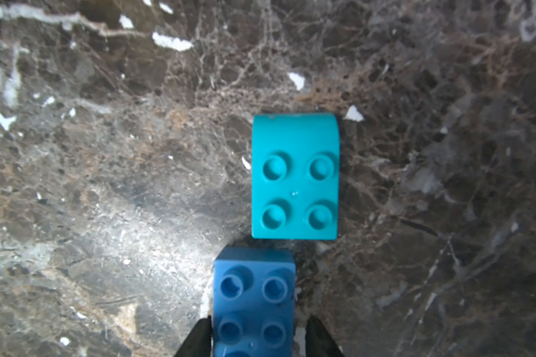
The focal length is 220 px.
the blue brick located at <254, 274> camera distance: 8.5 cm
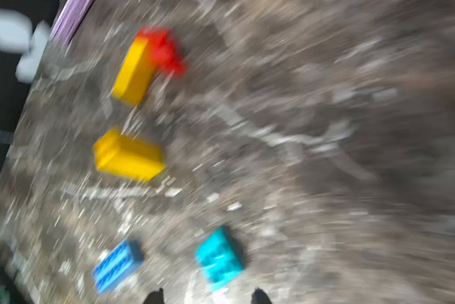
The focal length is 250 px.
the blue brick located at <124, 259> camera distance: 30.8 cm
